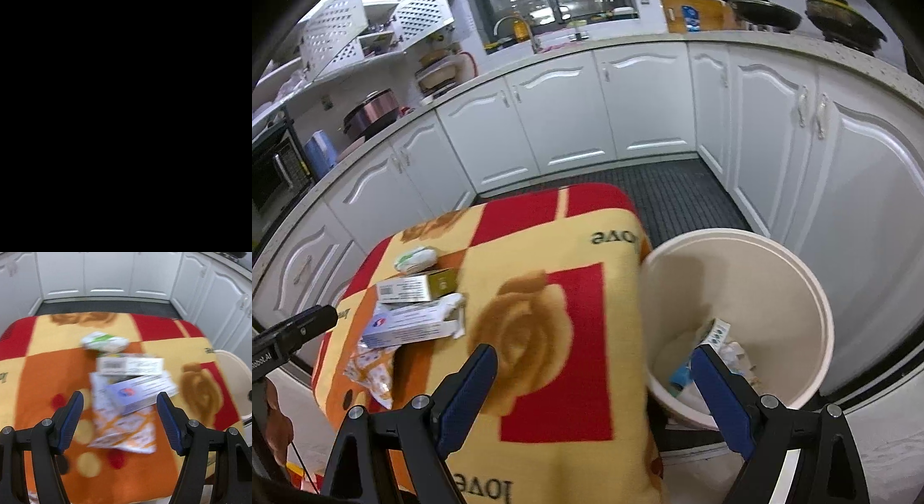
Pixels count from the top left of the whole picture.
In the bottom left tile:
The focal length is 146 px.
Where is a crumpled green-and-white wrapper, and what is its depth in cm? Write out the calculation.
Pixel: (105, 342)
Edges: (82, 338), (125, 348)
Size in pixels = √((125 − 82)² + (348 − 338)²) = 44 px
Physical size ≈ 8.4 cm
Depth = focal length × physical size / size in pixels = 146 × 8.4 / 44 = 27.9 cm
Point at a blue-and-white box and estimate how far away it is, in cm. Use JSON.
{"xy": [140, 394], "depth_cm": 19.2}
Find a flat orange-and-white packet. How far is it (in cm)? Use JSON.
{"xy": [127, 429], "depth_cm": 15.8}
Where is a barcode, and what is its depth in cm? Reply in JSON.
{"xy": [129, 366], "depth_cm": 22.0}
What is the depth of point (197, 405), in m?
0.229
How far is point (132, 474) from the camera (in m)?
0.152
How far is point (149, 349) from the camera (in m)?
0.306
